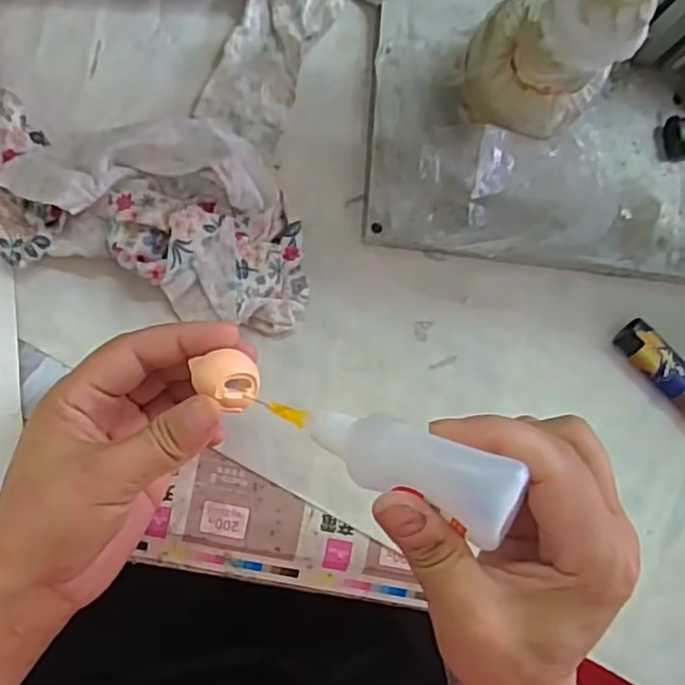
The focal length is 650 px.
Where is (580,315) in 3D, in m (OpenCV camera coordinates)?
(0.131, -0.011, 0.394)

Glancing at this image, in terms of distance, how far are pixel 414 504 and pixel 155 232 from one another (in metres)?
0.187

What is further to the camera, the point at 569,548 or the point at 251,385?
the point at 251,385

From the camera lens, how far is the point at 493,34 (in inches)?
13.93

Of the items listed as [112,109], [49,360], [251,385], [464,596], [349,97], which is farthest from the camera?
[349,97]

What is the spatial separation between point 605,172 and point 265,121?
18.7cm

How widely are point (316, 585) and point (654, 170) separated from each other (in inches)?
11.77

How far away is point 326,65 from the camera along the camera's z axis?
387mm

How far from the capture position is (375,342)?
0.362m

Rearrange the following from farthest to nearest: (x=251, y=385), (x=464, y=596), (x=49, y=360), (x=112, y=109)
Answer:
1. (x=112, y=109)
2. (x=49, y=360)
3. (x=251, y=385)
4. (x=464, y=596)

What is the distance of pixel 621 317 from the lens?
398 mm

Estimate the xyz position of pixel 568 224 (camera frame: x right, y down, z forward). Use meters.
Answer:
(0.111, -0.055, 0.362)

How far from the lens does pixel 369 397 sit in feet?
1.155

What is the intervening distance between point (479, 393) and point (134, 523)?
196 millimetres

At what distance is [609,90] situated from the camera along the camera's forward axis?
0.417m

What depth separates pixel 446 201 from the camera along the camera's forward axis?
376mm

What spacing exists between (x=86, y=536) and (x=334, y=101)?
26.7 centimetres

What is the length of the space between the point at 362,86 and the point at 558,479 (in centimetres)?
25.8

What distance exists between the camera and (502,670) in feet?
0.744

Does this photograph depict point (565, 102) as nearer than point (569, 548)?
No

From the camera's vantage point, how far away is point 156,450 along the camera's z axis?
25.6 cm

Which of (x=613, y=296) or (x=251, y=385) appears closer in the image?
(x=251, y=385)

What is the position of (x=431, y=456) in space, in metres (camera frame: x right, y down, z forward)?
(0.030, 0.040, 0.225)
